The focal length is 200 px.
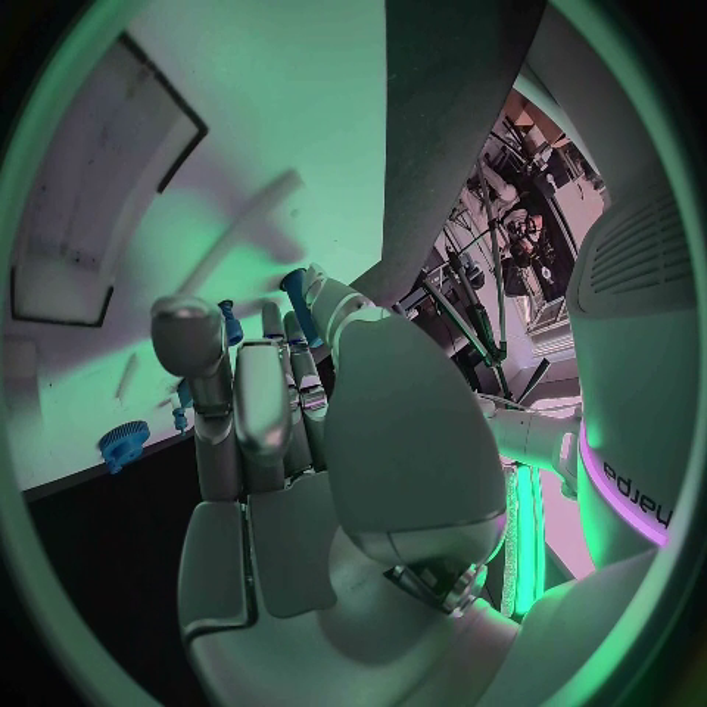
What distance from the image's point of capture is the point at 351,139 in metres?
0.072

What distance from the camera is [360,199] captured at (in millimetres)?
115

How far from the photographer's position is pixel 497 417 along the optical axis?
37.7cm

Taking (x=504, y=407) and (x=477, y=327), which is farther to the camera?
(x=477, y=327)

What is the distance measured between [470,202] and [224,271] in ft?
8.872

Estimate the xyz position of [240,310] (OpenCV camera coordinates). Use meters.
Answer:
(-0.074, -0.024, 0.124)

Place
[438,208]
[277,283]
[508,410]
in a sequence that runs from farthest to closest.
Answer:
1. [508,410]
2. [438,208]
3. [277,283]

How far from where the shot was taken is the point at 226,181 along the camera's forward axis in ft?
0.181

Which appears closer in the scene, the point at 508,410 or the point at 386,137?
the point at 386,137

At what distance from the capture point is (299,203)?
3.48 inches

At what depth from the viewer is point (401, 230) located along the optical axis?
198mm

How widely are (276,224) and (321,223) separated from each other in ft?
0.109

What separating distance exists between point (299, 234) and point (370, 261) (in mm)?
125

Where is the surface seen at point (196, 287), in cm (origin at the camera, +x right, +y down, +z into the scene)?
(-7.7, -2.7, 8.2)

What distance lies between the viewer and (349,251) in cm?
16.4

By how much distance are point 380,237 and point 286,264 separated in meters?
0.104

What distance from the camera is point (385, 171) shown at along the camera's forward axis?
105mm

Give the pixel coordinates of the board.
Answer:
(223, 133)
